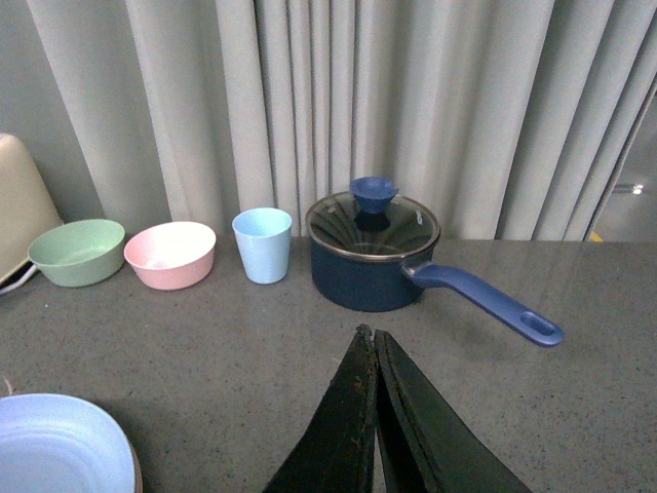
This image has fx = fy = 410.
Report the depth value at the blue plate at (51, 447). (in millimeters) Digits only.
336
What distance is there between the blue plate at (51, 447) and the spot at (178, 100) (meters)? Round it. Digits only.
0.41
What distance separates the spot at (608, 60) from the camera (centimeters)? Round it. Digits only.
50
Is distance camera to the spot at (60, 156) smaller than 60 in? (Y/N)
Y.
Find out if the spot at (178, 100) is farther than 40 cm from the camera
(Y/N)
Y.
